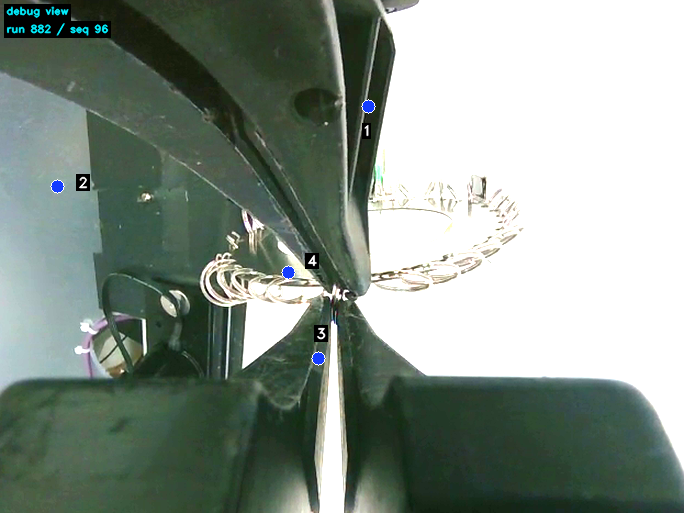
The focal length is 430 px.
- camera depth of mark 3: 9.5 cm
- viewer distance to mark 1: 12.8 cm
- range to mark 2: 40.5 cm
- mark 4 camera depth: 16.6 cm
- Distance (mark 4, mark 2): 35.2 cm
